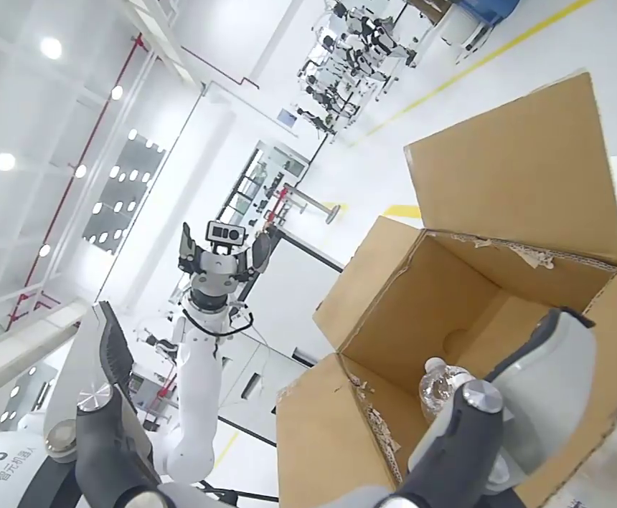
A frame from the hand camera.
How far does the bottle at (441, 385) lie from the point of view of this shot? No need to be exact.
Depth: 48 centimetres.
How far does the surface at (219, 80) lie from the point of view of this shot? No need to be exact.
Depth: 502 centimetres.
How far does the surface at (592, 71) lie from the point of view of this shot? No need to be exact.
Depth: 165 centimetres.
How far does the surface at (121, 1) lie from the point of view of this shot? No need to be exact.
Depth: 379 centimetres.
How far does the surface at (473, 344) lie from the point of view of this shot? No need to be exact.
Depth: 54 centimetres.
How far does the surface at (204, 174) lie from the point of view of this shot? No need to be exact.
Depth: 522 centimetres.
